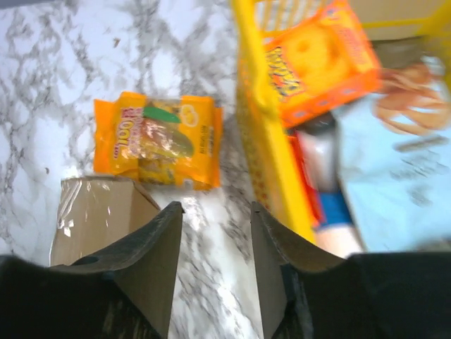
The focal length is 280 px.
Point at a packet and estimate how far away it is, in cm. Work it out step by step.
Position in the image: (152, 140)
Endpoints: (95, 136), (219, 144)
Span in pixels = sqrt((219 - 95)**2 + (144 - 136)**2) = 124 px
Actual span ~ 17.9 cm
Depth = focal length * actual span / span in pixels = 280 * 17.9 / 124 = 40.4 cm
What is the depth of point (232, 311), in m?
0.40
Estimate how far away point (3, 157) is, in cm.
41.9
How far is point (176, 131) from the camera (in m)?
0.38
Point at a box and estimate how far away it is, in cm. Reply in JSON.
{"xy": [102, 208], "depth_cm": 23.8}
